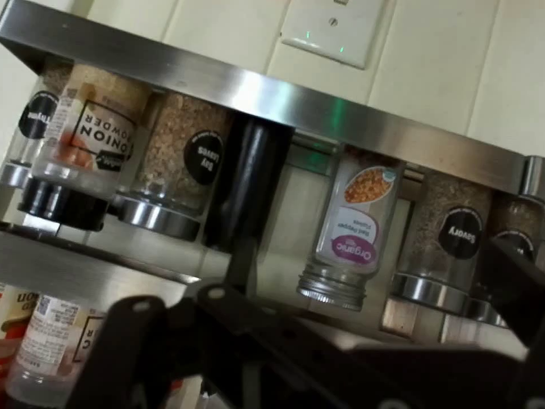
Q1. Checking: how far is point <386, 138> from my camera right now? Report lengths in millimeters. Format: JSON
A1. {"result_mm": 231}

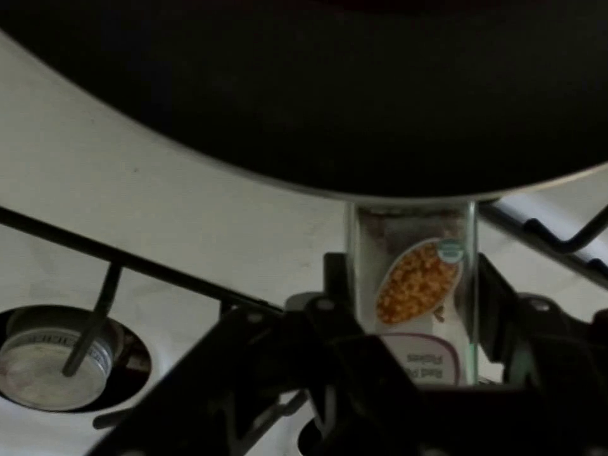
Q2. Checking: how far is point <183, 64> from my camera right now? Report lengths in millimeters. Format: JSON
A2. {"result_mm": 115}

